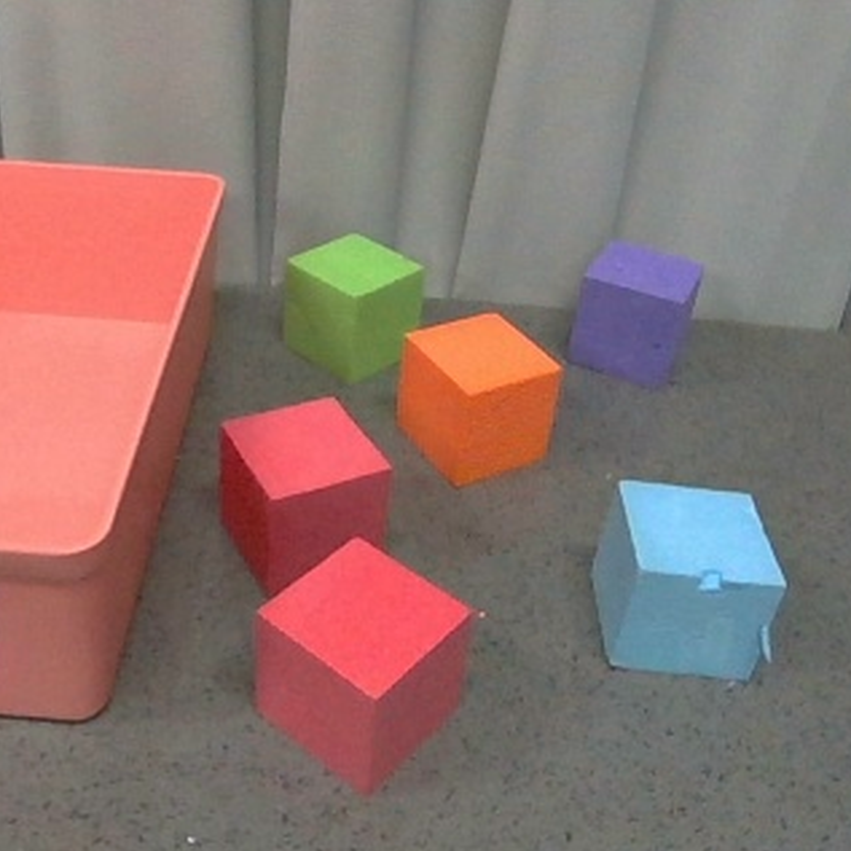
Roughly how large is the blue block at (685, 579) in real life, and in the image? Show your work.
Real size ~ 8.3 cm
Edge pixels: (593, 570), (783, 590)
Size in the image = sqrt((783 - 593)**2 + (590 - 570)**2) = 191 px
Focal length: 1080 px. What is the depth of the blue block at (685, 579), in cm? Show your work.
Depth = focal length * real size / size in the image = 1080 * 8.3 / 191 = 46.9 cm
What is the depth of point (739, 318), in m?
0.72
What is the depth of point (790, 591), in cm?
50.9
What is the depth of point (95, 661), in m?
0.40
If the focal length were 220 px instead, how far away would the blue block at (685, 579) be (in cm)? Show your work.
Depth = focal length * real size / size in the image = 220 * 8.3 / 191 = 9.6 cm
